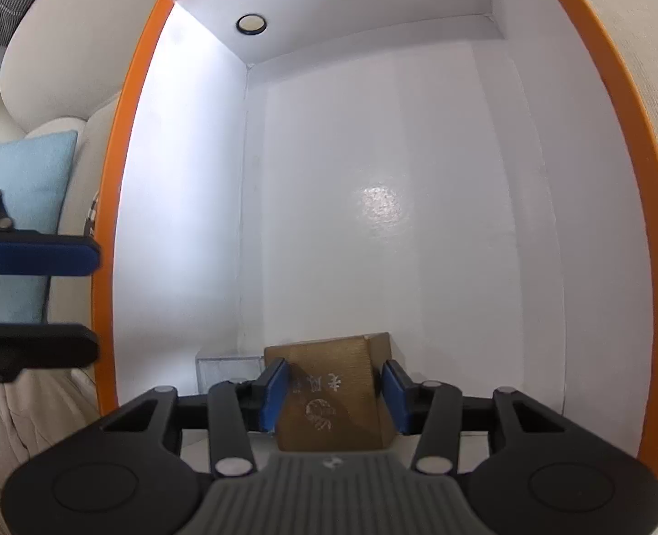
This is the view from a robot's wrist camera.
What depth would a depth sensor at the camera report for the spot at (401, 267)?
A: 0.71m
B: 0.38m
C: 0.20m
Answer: C
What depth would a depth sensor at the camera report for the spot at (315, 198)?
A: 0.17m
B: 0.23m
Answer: B
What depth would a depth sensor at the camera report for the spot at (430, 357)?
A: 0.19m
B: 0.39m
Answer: A
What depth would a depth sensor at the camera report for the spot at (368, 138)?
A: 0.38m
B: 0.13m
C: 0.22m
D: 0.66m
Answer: C
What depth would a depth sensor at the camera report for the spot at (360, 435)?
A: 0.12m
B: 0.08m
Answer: A
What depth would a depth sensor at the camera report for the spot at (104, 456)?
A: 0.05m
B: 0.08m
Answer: A
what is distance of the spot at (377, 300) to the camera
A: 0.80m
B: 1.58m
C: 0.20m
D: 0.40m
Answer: C
